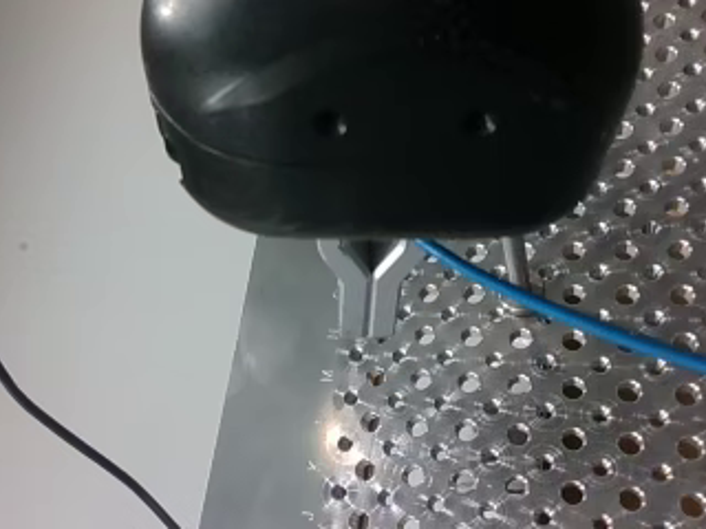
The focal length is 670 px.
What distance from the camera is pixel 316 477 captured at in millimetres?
288

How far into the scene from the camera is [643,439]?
0.849ft

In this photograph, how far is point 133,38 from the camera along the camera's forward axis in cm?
153.1

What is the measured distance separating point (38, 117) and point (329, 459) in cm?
148.3

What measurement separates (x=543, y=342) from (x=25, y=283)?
1273mm

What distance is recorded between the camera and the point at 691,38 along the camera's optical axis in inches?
12.80

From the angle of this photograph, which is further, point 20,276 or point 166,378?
point 20,276

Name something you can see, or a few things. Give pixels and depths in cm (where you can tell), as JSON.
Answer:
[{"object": "cable", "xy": [614, 336]}, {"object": "thin post", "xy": [517, 265], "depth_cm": 26.4}]

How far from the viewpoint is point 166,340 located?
1.176m

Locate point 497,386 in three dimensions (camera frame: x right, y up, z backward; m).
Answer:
(0.060, -0.051, -0.283)

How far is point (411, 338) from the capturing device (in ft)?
0.992

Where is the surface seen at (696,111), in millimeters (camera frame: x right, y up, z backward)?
(152, 68, -311)

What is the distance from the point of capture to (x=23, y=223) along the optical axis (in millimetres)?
1392

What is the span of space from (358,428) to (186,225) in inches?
40.95

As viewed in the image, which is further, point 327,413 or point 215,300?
point 215,300

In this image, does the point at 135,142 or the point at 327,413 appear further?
the point at 135,142

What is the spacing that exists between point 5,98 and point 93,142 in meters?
0.341

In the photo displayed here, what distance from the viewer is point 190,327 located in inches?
46.29
